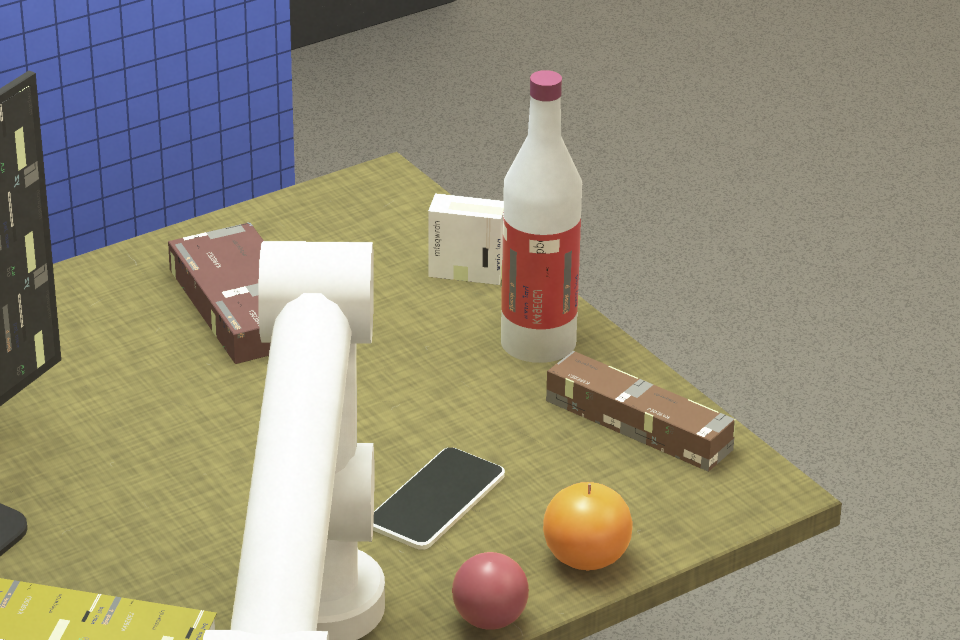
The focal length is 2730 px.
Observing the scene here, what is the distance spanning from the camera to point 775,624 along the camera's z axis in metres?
3.345

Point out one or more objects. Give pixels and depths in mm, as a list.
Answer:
- box [465,239]: 2805 mm
- ball [490,590]: 2332 mm

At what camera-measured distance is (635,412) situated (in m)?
2.589

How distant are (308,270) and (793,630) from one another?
1308 millimetres

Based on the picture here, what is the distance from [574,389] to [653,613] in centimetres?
80.0

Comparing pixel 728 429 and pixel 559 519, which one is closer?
pixel 559 519

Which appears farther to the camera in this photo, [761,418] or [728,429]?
[761,418]

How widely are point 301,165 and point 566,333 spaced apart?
1601 millimetres

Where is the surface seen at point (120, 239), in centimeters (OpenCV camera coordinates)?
(-42.3, -9.5, 321.3)

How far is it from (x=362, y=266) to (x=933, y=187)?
7.072 feet

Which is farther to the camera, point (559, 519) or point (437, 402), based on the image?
point (437, 402)

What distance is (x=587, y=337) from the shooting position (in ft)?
9.025

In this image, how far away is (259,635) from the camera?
6.577 feet

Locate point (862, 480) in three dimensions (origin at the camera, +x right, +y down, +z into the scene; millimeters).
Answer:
(503, 211, 3589)

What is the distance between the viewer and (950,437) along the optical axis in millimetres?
3671

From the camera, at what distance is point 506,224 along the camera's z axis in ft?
8.693

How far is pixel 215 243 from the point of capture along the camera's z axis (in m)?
2.821

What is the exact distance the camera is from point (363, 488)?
2.281 metres
